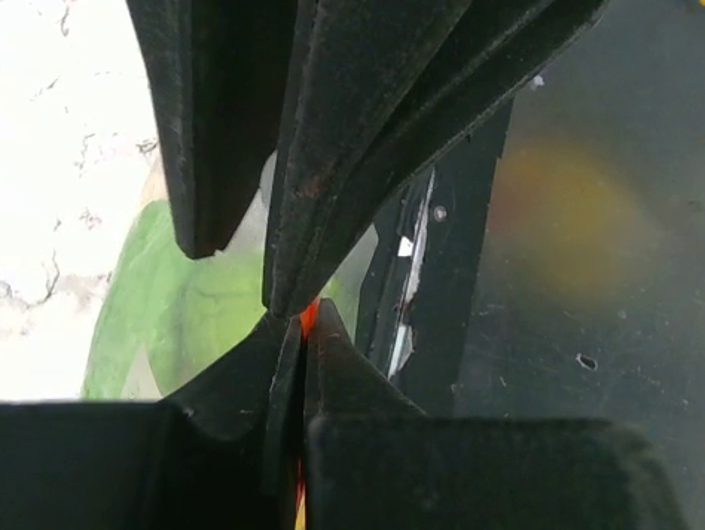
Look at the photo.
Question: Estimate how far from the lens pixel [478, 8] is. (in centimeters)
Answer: Approx. 7.8 centimeters.

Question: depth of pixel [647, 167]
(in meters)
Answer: Approx. 0.599 meters.

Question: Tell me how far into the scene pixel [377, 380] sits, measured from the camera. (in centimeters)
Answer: Approx. 9.1 centimeters.

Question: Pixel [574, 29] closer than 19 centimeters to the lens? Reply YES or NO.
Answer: YES.

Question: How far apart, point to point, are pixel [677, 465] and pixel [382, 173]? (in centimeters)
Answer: Approx. 60.4 centimeters.

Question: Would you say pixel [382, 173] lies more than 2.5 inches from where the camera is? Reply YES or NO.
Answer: YES.

